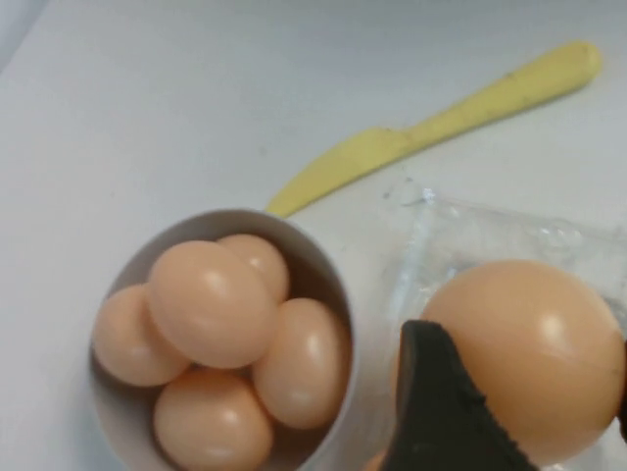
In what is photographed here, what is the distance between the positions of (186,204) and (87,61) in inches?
5.92

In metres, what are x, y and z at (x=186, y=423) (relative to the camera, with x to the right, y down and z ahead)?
(-0.049, 0.069, 0.229)

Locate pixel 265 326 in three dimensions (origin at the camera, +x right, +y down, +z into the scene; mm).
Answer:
(-18, 30, 213)

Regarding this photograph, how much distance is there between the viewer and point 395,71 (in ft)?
1.004

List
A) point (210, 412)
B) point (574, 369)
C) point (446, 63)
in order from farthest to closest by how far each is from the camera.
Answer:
point (446, 63)
point (210, 412)
point (574, 369)

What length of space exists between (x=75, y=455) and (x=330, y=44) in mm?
248

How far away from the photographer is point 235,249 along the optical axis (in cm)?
24.3

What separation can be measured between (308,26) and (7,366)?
0.819 ft

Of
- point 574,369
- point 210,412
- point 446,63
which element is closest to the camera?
point 574,369

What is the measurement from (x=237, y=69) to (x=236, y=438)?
0.689ft

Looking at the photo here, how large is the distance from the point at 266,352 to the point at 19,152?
0.256 meters

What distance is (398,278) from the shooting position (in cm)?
26.3

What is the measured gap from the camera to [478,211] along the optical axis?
0.261 metres

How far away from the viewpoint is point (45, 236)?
1.150 ft

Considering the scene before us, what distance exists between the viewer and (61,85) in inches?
15.69

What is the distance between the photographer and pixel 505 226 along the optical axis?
0.254m

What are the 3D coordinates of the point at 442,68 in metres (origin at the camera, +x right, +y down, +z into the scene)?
(0.063, -0.086, 0.297)

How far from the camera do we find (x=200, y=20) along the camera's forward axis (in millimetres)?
372

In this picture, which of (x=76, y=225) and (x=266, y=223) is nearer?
(x=266, y=223)

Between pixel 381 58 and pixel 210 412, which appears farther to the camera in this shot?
pixel 381 58

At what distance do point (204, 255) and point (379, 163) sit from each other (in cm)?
11.5

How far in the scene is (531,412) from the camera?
12.5cm

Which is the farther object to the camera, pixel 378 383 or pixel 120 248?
pixel 120 248
